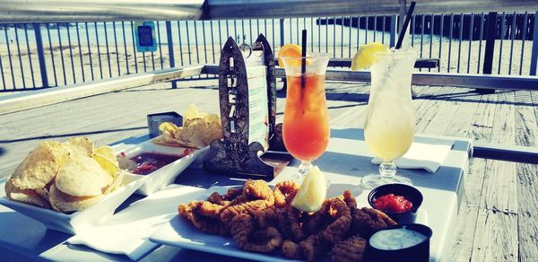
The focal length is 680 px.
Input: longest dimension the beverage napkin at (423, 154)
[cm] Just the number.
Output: 13.2
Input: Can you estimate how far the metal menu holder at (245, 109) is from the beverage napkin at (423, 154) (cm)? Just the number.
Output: 31.5
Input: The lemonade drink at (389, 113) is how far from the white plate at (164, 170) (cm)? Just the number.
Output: 34.8
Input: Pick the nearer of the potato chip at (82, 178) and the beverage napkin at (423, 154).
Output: potato chip
